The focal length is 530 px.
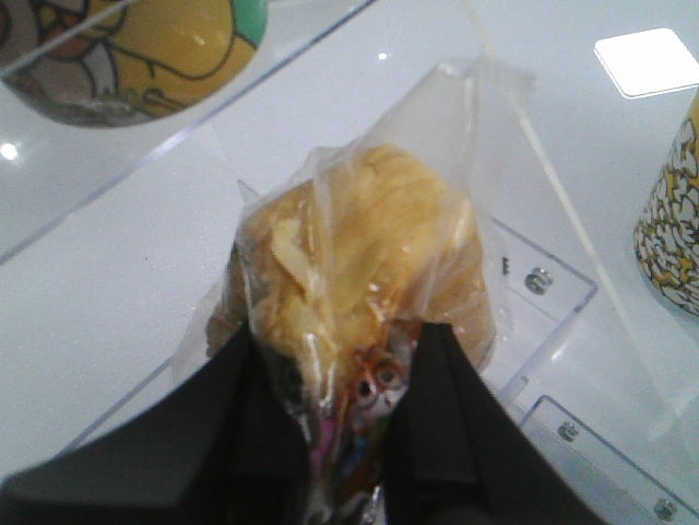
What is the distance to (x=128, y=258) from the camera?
0.337 metres

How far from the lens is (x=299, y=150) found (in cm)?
37.4

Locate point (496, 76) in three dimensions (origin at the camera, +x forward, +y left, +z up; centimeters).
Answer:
(39.9, -10.8, 12.0)

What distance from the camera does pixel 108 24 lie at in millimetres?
97

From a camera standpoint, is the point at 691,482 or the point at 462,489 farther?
the point at 691,482

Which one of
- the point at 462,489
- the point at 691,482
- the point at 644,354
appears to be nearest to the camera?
the point at 462,489

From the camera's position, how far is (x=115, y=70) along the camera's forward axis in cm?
10.2

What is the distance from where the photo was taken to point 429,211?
114mm

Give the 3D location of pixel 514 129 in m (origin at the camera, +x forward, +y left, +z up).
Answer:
(0.367, -0.112, 0.074)

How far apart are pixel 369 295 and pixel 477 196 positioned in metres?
0.252

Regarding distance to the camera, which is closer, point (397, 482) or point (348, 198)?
point (397, 482)

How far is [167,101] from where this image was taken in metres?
0.110

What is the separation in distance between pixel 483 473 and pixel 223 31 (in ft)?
0.308

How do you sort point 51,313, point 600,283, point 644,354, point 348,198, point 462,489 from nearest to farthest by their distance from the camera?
point 462,489 → point 348,198 → point 644,354 → point 600,283 → point 51,313

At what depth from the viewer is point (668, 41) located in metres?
0.399

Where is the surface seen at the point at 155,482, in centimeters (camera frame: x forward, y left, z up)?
(6.4, 2.3, -2.9)

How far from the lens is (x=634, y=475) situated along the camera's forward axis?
242 mm

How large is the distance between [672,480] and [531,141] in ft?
0.697

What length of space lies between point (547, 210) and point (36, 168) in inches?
14.19

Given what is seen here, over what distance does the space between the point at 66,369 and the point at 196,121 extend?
0.197 m

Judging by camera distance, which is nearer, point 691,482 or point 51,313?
point 691,482

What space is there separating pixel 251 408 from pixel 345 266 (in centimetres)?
3.1

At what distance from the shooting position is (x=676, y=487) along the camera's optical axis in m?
0.238
